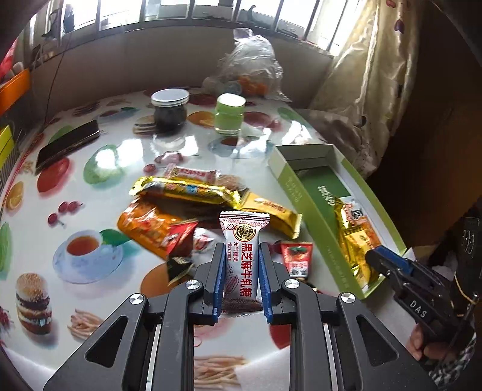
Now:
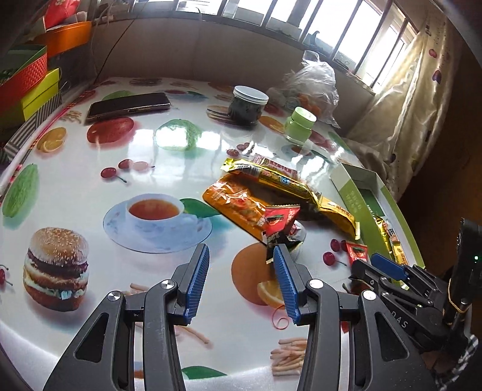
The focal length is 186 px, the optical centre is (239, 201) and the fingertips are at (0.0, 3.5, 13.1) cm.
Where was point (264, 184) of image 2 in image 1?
[172, 198]
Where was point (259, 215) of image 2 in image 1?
[163, 235]
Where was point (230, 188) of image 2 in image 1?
[139, 210]
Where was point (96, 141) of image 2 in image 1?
[43, 190]
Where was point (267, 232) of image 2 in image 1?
[167, 252]
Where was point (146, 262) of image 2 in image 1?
[81, 291]
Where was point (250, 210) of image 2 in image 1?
[154, 231]
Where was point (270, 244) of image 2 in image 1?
[167, 266]
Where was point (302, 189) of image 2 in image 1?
[213, 194]
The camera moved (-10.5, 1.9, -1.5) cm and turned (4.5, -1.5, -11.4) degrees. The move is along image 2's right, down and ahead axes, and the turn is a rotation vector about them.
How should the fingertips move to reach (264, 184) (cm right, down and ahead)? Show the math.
In image 1: (172, 198)
Lens distortion: small
With the camera's turn undone = (172, 198) rotated by (-4.5, 1.5, 11.4) degrees = (178, 200)
Shift in x = 178 - 264 = -86 px
Pixels from centre = 178 - 239 = -61 px
Depth = (focal length * move right - pixels from centre * move ahead) / shift = (186 * (-10.5) - (-61) * (-1.5)) / (-86) = (-1953 - 91.5) / (-86) = -2044.5 / (-86) = 23.8 cm
Right of the camera = (x - centre x) * depth / focal length = (264 - 239) * 23.8 / 186 = 3.2 cm
Down from the camera = (y - centre y) * depth / focal length = (184 - 201) * 23.8 / 186 = -2.2 cm
From the fingertips = (right, down, depth) - fingertips = (3.2, -2.2, 23.8) - (0.0, 3.5, 13.1) = (3.2, -5.7, 10.7) cm
If I closed now, would that point be between the fingertips? no
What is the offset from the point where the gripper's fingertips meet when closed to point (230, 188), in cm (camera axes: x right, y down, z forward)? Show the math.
In image 1: (139, 210)
Lens distortion: too large to triangulate
Depth by eye ≈ 21.5 cm
Right of the camera = (x - centre x) * depth / focal length = (230 - 239) * 21.5 / 186 = -1.0 cm
Down from the camera = (y - centre y) * depth / focal length = (188 - 201) * 21.5 / 186 = -1.5 cm
From the fingertips = (right, down, depth) - fingertips = (-1.0, -1.5, 21.5) - (0.0, 3.5, 13.1) = (-1.0, -5.0, 8.4) cm
If I closed now, would that point be between the fingertips? no
